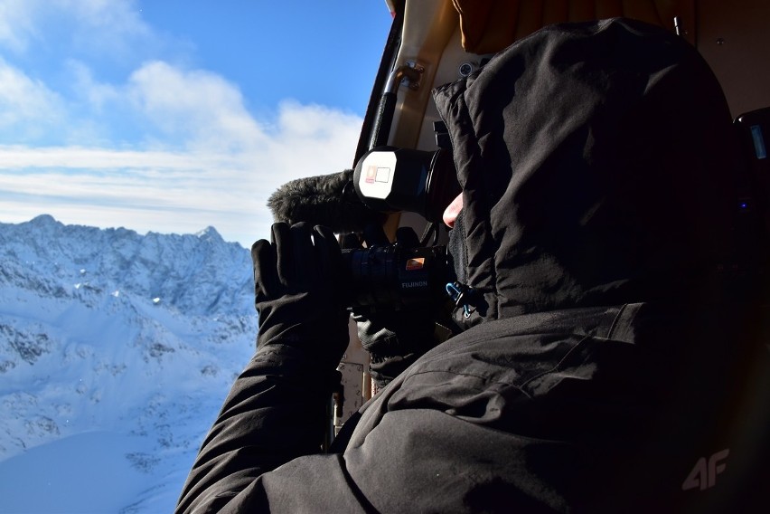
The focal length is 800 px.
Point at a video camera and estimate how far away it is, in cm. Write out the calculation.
Location: (411, 195)
Endpoints: (391, 308), (413, 150)
Size in the image = √((413 - 391)² + (308 - 150)²) = 160 px
True size ≈ 17.9 cm
Distance = focal length · true size / size in the image = 800 · 17.9 / 160 = 89.5 cm
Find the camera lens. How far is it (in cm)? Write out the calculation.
Location: (395, 275)
Endpoints: (350, 279), (446, 271)
Size in the image = √((446 - 350)² + (279 - 271)²) = 96 px
True size ≈ 10.9 cm
Distance = focal length · true size / size in the image = 800 · 10.9 / 96 = 90.8 cm
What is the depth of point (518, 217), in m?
0.639
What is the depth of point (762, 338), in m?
0.638
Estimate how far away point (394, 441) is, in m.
0.614
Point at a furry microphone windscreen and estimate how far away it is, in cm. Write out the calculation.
Location: (323, 204)
Endpoints: (270, 196), (385, 214)
Size in the image = √((385 - 270)² + (214 - 196)²) = 116 px
True size ≈ 15.4 cm
Distance = focal length · true size / size in the image = 800 · 15.4 / 116 = 106.2 cm
